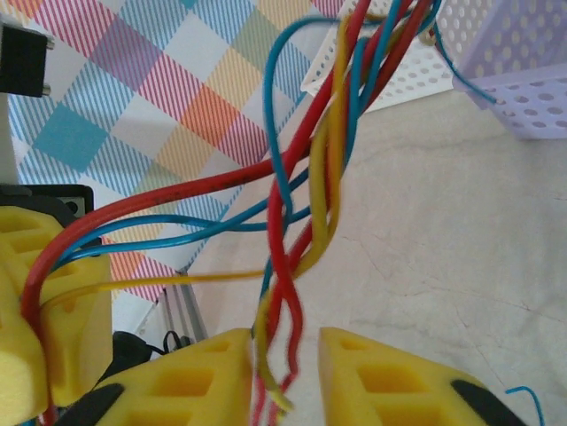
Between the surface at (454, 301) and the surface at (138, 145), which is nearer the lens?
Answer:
Looking at the surface at (138, 145) and the surface at (454, 301), the camera sits closer to the surface at (454, 301).
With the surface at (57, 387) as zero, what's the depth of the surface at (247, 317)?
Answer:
The depth of the surface at (247, 317) exceeds that of the surface at (57, 387) by 38.1 centimeters.
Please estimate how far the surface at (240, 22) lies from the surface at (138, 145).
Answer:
Measured point to point, the surface at (240, 22) and the surface at (138, 145) are 30.0 centimeters apart.
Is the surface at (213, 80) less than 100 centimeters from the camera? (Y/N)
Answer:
Y.
